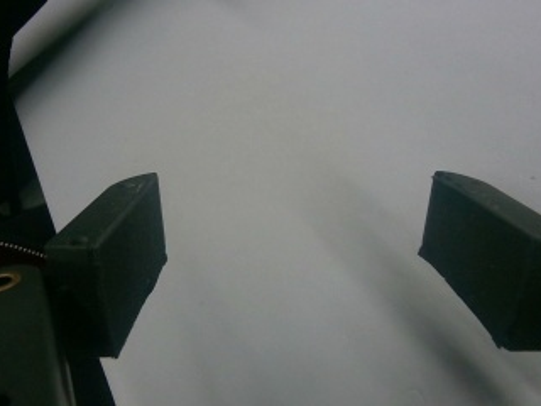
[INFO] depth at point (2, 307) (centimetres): 6.0
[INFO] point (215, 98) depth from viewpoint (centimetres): 22.9
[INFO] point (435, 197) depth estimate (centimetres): 10.2
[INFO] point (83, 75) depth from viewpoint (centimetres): 31.7
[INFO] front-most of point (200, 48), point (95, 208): point (95, 208)
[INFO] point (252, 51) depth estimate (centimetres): 23.7
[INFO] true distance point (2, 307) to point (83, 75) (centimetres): 31.0
